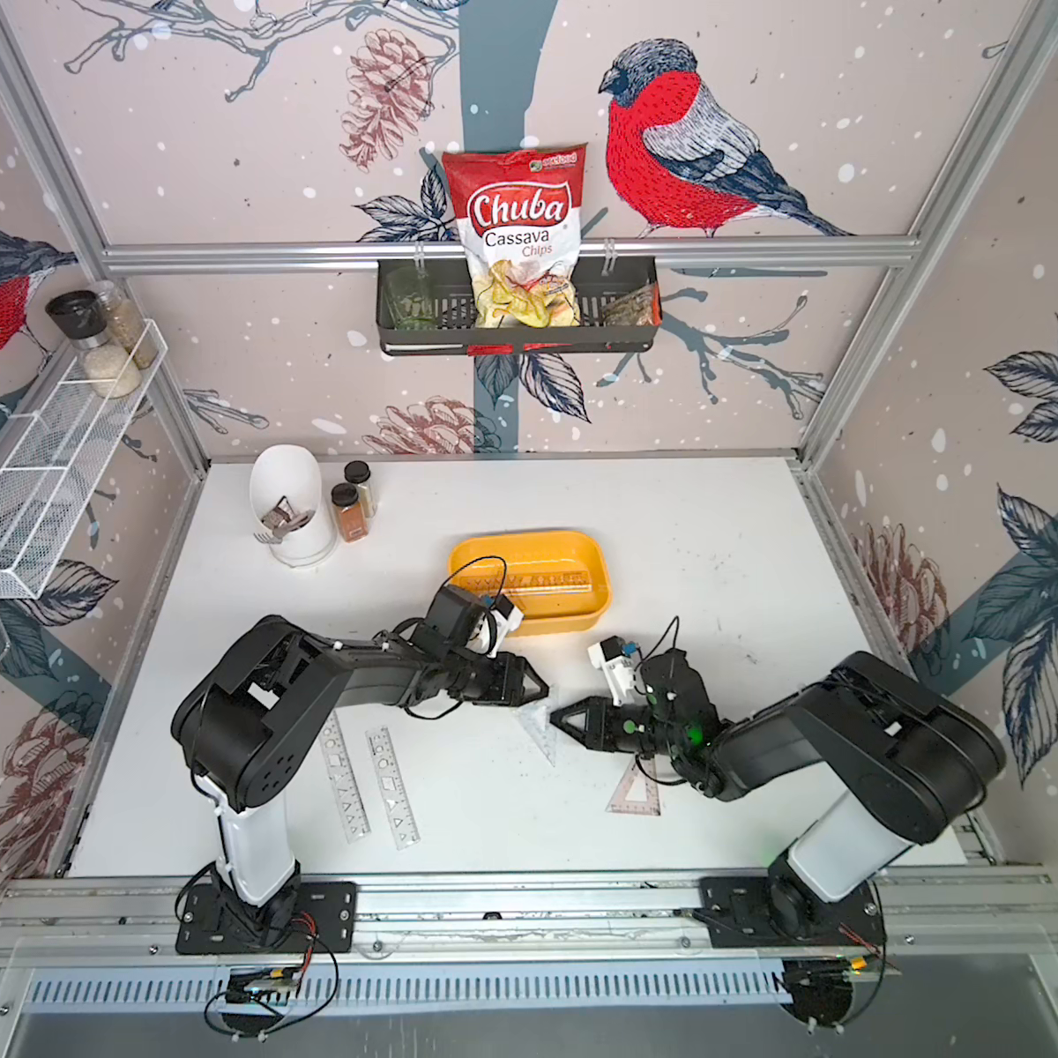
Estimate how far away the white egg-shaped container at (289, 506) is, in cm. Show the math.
True span ≈ 20.8 cm
Opposite edges: (278, 445), (300, 568)
Span in the image = sqrt((300 - 278)^2 + (568 - 445)^2) = 125 px
Focal length ≈ 640 px
Depth = focal length * true span / span in the image = 640 * 20.8 / 125 = 106.5 cm
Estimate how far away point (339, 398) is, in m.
1.189
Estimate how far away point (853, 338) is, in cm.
108.1
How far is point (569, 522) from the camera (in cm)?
111.8
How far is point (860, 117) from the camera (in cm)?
83.7
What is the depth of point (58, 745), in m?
0.869
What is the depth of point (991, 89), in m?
0.790
